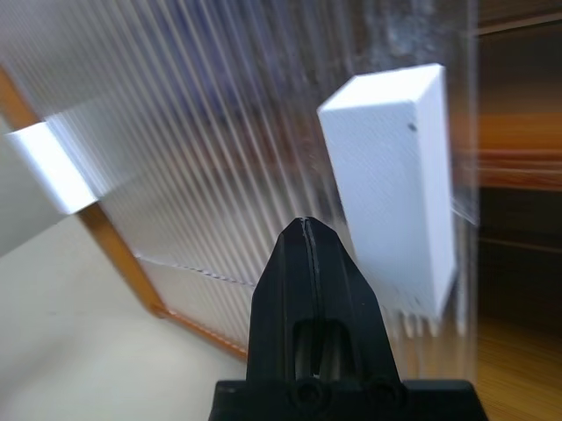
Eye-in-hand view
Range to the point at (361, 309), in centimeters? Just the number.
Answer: 7.1
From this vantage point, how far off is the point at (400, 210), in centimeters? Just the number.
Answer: 7.7
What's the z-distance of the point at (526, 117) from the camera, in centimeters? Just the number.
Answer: 13.6
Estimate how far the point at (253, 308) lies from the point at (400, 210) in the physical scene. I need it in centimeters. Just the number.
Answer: 3.9
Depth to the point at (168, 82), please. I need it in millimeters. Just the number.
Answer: 177
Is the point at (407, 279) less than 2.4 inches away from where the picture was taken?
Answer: No
